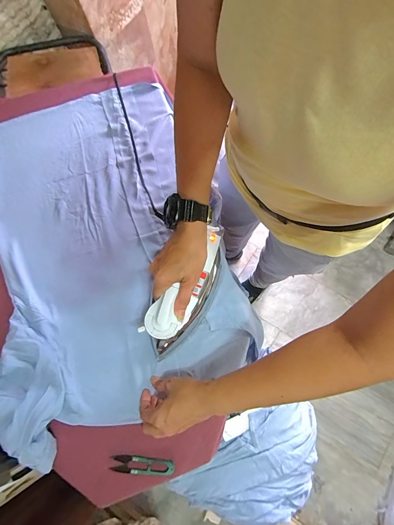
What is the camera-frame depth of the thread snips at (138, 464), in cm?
44.8
